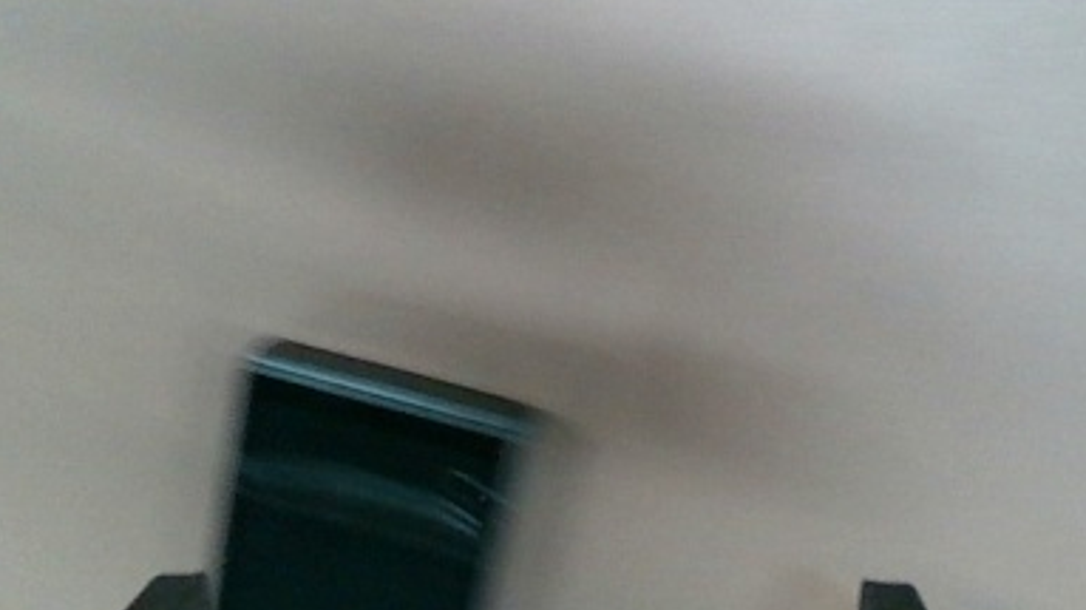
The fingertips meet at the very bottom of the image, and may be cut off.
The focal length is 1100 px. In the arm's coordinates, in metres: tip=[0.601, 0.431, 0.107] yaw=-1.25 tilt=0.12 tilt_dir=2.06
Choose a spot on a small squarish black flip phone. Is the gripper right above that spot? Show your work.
Small squarish black flip phone: at (372, 540)
Going straight down, the gripper lands at: (622, 383)
Offset right in the image ≈ -0.061 m
Offset up in the image ≈ -0.037 m
Image right, in the arm's axes = (cos(yaw), sin(yaw)) = (cos(-1.25), sin(-1.25)) = (0.315, -0.949)
Image up, in the arm's axes = (-sin(yaw), cos(yaw)) = (0.949, 0.315)
Move = offset right × image right + offset up × image up = -0.061 × (0.315, -0.949) + (-0.037) × (0.949, 0.315) = (-0.054, 0.046) m
Goal = tip + move = (0.601, 0.431) + (-0.054, 0.046) = (0.547, 0.477) m
Distance to move = √((-0.054)² + 0.046²) = 0.071 m
Lined up (within 0.02 m)? 0.071 ≥ 0.02, so no
